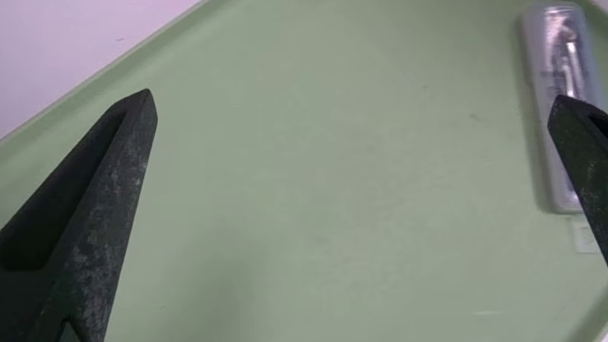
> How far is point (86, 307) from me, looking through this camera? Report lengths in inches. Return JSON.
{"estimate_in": 3}
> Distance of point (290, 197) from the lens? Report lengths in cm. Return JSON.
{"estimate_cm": 28}
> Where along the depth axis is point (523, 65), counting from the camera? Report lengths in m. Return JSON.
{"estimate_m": 0.31}
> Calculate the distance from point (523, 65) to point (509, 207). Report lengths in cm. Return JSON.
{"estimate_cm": 9}
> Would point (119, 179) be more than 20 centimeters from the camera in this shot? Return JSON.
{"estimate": false}
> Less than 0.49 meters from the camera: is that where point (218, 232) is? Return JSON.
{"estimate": true}
